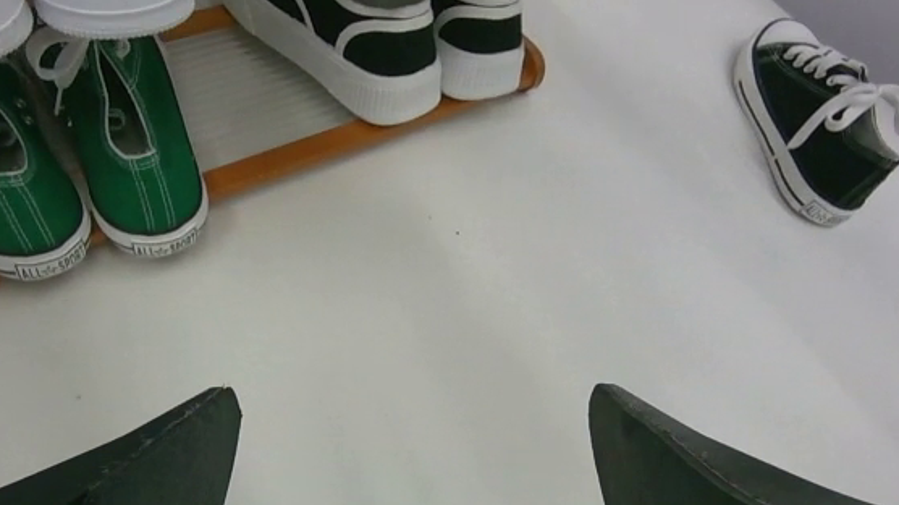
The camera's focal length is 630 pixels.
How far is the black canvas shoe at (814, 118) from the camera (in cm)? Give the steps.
Physical size ≈ 13.2 cm
Endpoints: (777, 188), (847, 57)
Size in pixels = √((847 - 777)² + (188 - 57)²) = 149 px
Distance = focal length · physical size / size in pixels = 630 · 13.2 / 149 = 55.8 cm
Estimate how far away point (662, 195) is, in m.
0.538
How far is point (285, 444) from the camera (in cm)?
37.2
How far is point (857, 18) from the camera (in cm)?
73.4
